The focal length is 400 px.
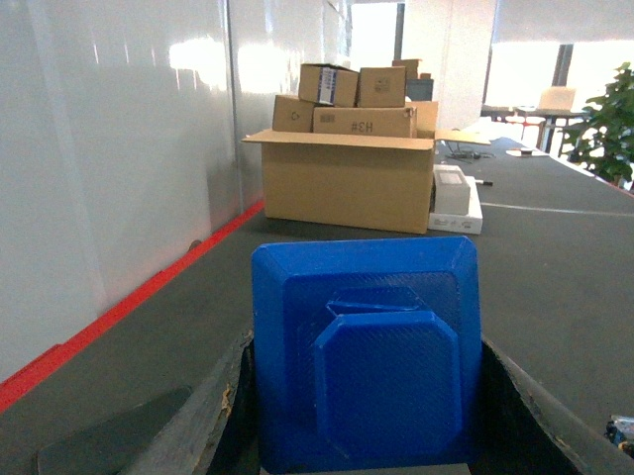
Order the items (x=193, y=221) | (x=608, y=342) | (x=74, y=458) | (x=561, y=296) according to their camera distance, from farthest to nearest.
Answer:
(x=193, y=221)
(x=561, y=296)
(x=608, y=342)
(x=74, y=458)

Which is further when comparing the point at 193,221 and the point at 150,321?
the point at 193,221

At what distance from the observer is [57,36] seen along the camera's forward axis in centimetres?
58.2

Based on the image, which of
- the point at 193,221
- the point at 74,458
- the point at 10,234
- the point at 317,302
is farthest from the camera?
the point at 193,221

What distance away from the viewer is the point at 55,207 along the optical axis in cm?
60.0

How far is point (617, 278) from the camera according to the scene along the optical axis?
85.8cm

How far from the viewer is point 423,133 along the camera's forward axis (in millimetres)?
1219

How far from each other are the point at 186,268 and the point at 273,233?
275 mm

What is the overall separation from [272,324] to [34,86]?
665 millimetres

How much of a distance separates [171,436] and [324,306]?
0.032 meters

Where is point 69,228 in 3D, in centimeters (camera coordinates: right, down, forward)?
(-40.7, -2.8, 62.7)

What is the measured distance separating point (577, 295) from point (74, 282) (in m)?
0.915

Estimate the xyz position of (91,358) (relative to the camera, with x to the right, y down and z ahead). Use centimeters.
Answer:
(-35.1, 16.9, 59.0)

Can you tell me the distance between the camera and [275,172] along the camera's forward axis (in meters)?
1.125

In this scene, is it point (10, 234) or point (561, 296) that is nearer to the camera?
point (10, 234)

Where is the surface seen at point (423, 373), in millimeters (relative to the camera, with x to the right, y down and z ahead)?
(17, 23, 72)

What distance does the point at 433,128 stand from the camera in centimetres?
124.1

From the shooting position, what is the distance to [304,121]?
1103 millimetres

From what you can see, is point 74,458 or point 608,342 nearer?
point 74,458

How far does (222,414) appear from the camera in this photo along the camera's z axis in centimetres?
6.5

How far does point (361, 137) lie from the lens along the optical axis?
40.29 inches

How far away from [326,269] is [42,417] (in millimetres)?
576
